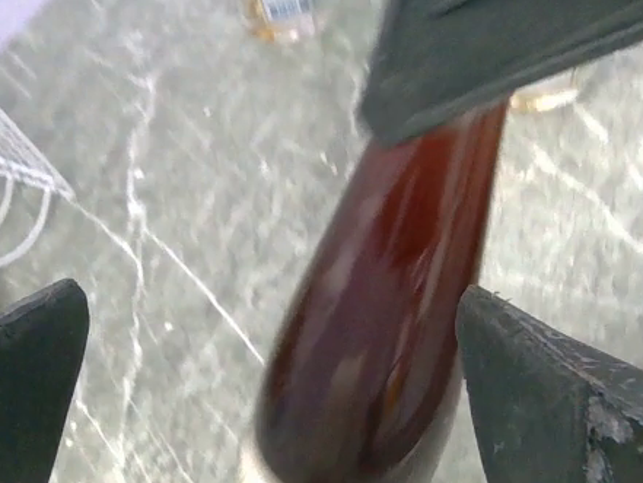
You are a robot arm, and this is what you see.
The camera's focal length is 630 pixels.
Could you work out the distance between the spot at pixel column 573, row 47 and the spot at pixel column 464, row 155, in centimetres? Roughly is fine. Just about 5 centimetres.
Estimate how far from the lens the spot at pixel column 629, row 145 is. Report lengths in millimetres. That's 424 millimetres.
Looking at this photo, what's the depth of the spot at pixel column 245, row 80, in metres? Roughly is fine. 0.53 metres from the camera.
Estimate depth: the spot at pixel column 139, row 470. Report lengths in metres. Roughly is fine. It's about 0.37 metres away.
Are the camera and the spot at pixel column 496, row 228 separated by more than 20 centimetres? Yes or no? yes
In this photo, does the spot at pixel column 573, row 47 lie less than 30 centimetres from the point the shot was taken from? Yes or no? yes
